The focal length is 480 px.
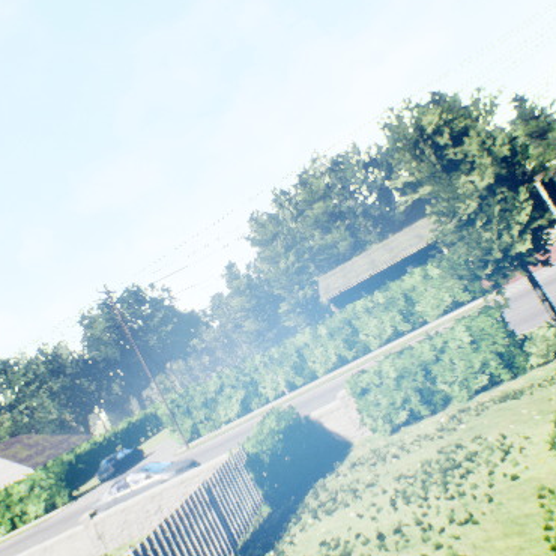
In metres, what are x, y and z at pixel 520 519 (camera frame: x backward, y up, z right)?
(-4.73, -2.37, 2.34)

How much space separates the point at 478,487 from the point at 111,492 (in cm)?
1756

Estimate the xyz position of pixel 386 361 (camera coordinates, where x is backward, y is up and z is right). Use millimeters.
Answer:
(-12761, -2252, 2808)

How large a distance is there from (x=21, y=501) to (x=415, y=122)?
130ft

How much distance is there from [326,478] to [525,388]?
4.57 metres

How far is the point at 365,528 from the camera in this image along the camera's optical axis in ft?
20.4

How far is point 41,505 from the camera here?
34.6 m

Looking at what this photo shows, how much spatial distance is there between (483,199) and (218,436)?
71.3 feet

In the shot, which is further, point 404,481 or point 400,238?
point 400,238

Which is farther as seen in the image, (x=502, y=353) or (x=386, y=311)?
(x=386, y=311)

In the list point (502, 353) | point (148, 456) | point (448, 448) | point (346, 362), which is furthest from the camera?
point (148, 456)

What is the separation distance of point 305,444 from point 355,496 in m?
5.59

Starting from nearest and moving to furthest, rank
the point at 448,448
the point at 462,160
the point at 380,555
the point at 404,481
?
1. the point at 380,555
2. the point at 404,481
3. the point at 448,448
4. the point at 462,160

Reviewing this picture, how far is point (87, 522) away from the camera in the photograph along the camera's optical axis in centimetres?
1565

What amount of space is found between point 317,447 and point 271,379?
16.9 m

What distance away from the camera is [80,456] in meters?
48.1

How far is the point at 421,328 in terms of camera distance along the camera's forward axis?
2843cm

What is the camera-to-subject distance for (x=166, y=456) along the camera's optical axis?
32769 mm

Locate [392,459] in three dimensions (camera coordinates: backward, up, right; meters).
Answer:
(-9.03, -3.44, 2.13)

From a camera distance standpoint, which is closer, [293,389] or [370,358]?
[370,358]

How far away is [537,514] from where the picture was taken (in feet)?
15.4

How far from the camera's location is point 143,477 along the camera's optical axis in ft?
62.1

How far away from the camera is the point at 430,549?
4.87m
